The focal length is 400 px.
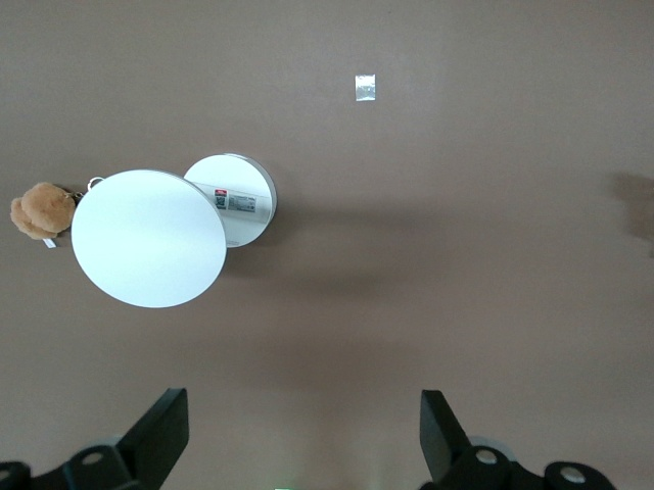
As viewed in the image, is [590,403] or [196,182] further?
[590,403]

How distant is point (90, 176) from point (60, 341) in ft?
0.86

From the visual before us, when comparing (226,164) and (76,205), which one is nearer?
(226,164)

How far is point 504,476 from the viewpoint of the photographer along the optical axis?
3.82 inches

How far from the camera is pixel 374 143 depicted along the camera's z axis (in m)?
0.50

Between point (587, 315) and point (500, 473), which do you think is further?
point (587, 315)

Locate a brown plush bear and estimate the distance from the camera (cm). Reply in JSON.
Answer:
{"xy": [42, 211], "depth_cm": 49.2}

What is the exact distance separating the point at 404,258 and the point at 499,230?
13.3 centimetres

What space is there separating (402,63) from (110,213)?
36.6cm

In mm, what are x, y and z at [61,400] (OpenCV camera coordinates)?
(-426, 241, 623)

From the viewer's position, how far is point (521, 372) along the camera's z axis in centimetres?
59.7

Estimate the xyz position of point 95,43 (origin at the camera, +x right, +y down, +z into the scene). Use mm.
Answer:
(-284, -249, 474)

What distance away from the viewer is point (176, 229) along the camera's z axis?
12.30 inches

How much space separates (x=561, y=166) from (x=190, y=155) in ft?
1.58

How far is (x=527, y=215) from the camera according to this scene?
528 millimetres

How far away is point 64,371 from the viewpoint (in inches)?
23.92

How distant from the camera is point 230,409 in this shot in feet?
2.05

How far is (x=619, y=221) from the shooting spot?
0.53 meters
